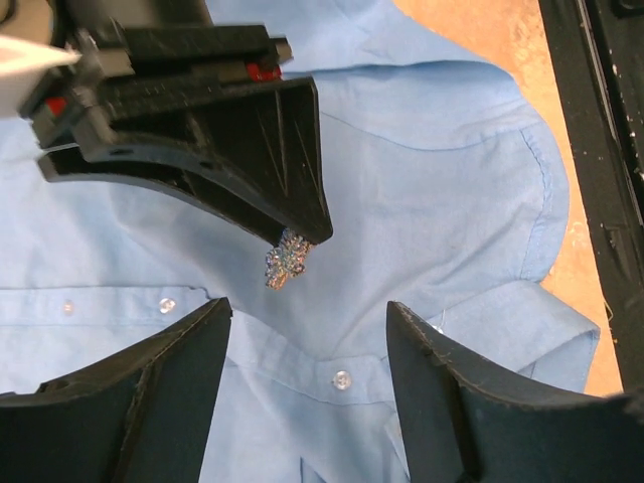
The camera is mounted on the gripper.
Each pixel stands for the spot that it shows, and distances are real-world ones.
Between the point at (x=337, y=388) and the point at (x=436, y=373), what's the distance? 16.6 centimeters or so.
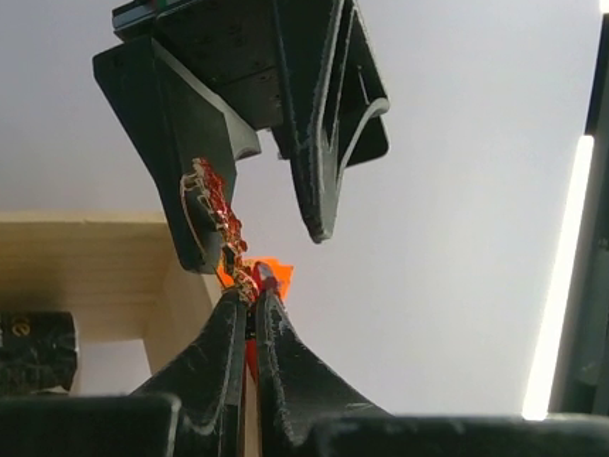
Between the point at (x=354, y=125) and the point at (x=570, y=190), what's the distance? 97.3 centimeters or so.
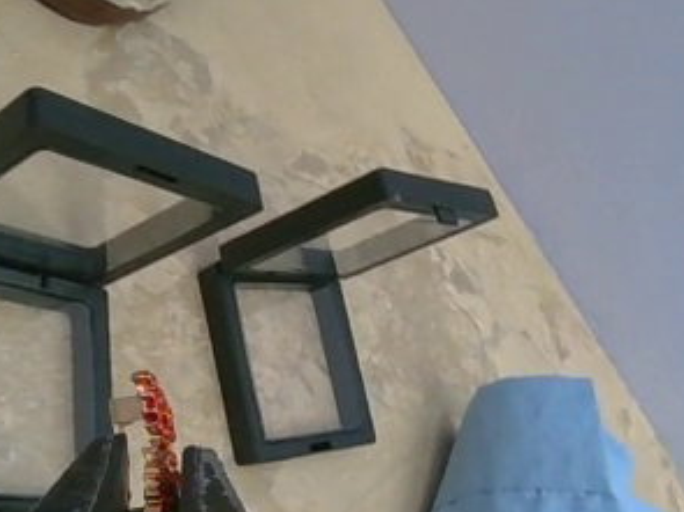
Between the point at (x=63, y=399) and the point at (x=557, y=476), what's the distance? 19.4 centimeters or so.
